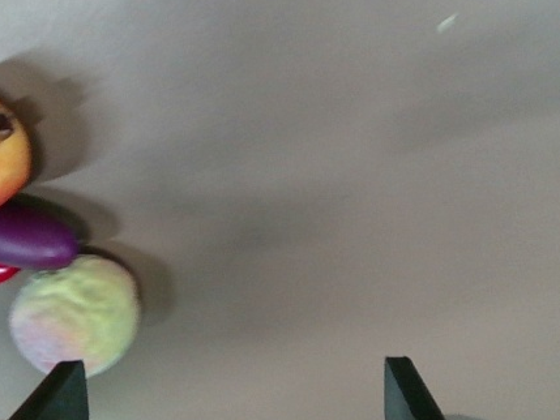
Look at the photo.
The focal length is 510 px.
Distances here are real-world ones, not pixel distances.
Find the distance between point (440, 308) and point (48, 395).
23.9cm
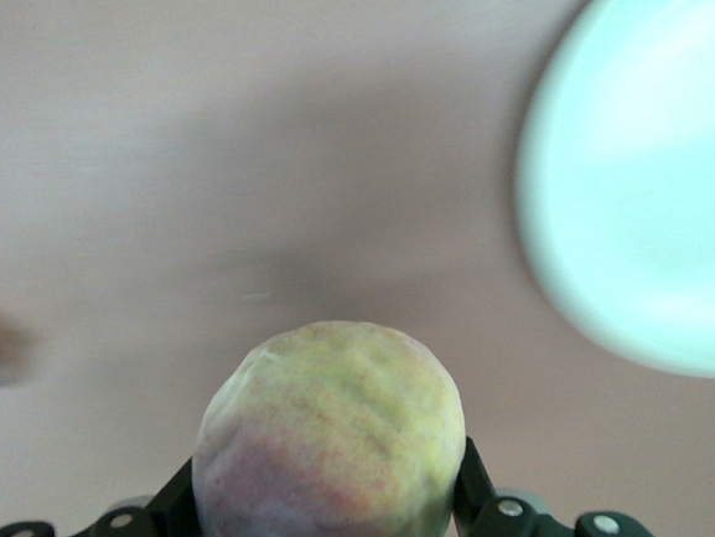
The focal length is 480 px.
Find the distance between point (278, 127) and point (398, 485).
21.0cm
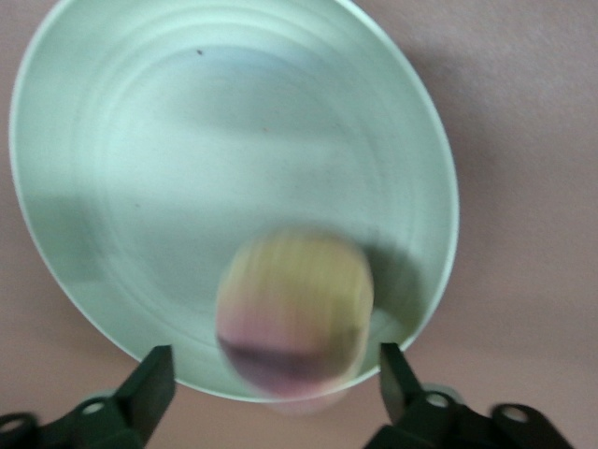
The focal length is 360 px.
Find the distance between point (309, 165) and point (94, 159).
12.0cm
